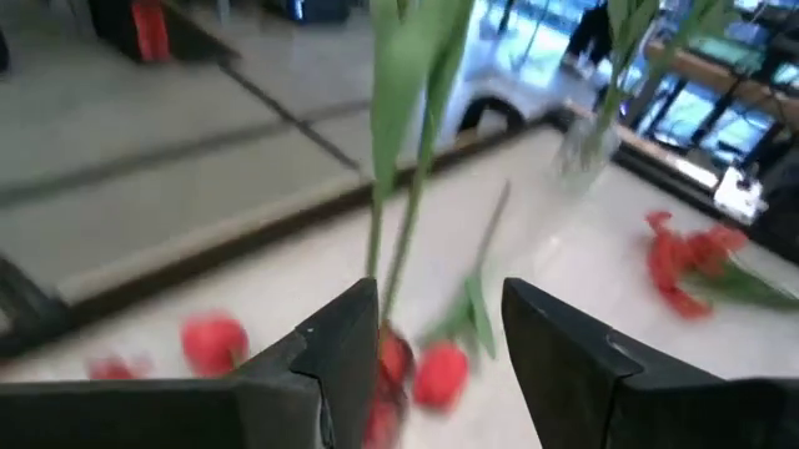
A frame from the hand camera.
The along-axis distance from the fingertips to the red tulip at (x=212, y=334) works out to 11.9cm.
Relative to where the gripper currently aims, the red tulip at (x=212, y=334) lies 13.1cm left and 9.5cm down.
